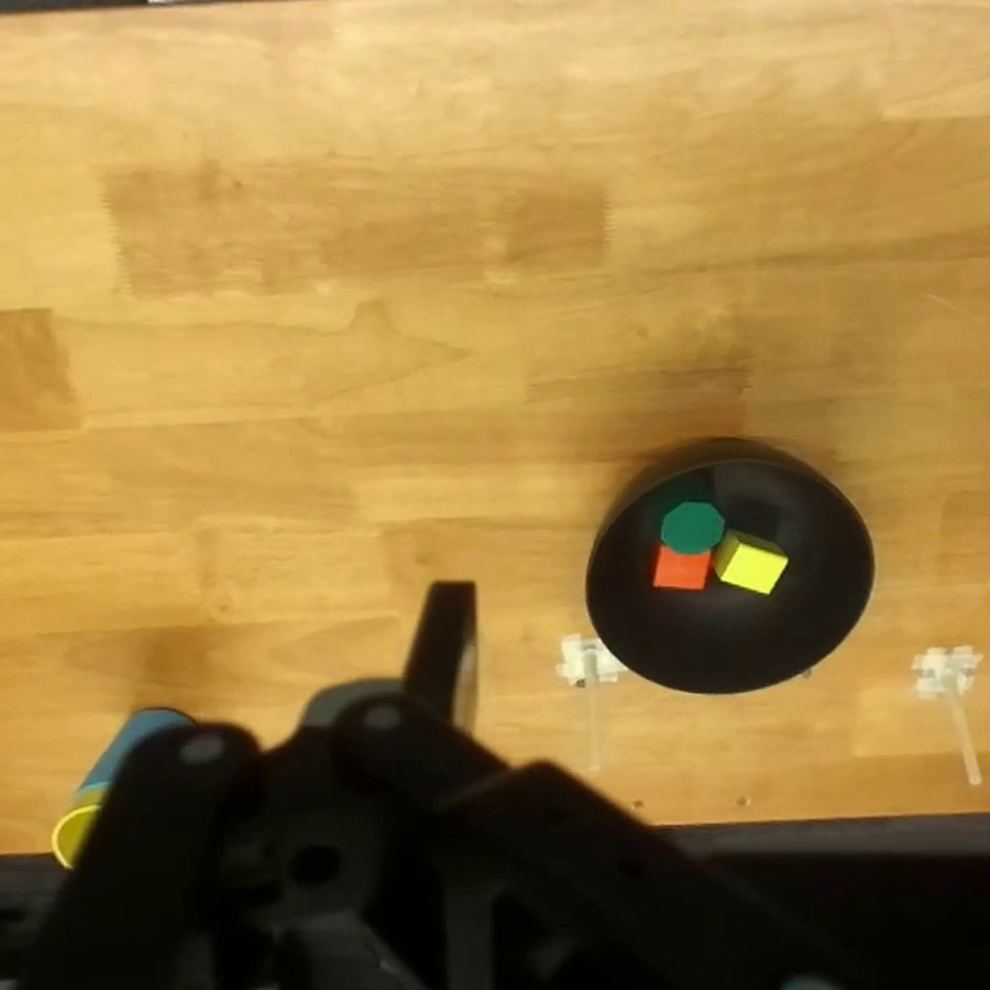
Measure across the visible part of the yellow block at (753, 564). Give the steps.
Physical size ≈ 4.2 cm
Endpoints: (716, 551), (780, 573)
Size in pixels = sqrt((780 - 716)^2 + (573 - 551)^2) = 68 px
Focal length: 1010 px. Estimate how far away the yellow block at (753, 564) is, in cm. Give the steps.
Distance = focal length * physical size / size in pixels = 1010 * 4.2 / 68 = 62.4 cm
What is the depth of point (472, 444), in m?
0.62
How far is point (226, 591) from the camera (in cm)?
68.1
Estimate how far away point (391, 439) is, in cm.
62.0
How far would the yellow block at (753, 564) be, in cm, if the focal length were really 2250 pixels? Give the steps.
Distance = focal length * physical size / size in pixels = 2250 * 4.2 / 68 = 139.0 cm
